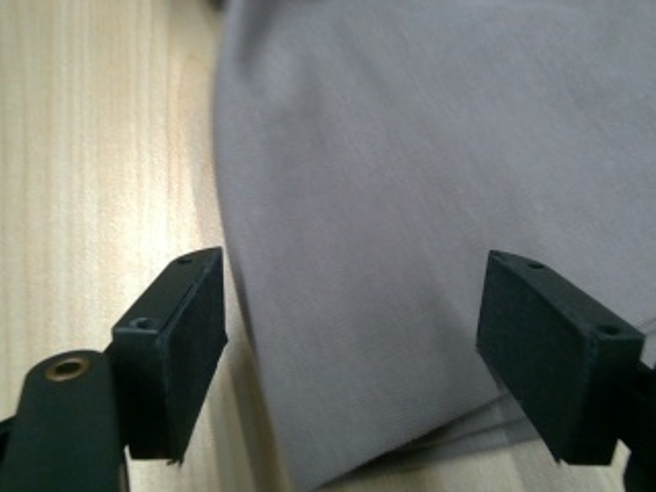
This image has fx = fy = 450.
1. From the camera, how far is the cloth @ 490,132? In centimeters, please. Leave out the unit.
15.0
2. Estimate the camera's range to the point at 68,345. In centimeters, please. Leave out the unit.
11.3
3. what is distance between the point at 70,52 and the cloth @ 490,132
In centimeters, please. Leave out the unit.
14.8
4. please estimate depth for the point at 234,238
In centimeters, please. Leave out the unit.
12.7
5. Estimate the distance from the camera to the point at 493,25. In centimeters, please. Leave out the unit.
17.0
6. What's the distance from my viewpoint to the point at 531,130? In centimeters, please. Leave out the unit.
15.1
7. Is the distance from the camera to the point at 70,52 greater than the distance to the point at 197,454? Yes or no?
yes
